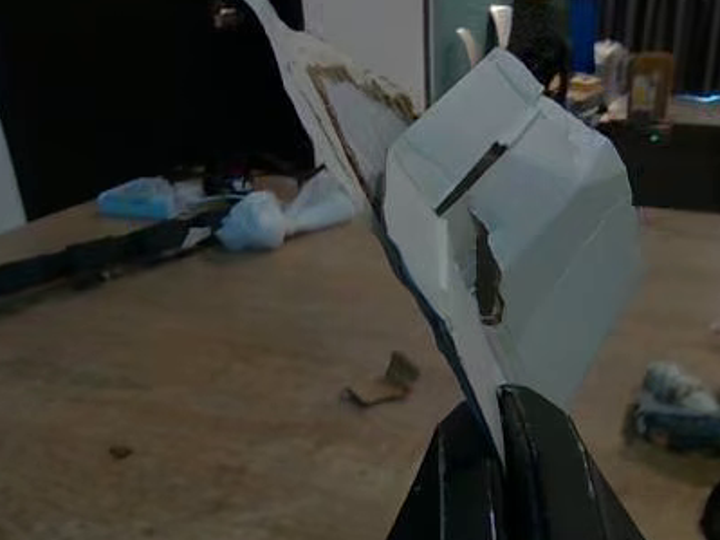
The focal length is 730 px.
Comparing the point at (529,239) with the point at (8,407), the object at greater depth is the point at (8,407).
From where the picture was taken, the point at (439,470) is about 0.08 m away.
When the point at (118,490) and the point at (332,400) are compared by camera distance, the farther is the point at (332,400).
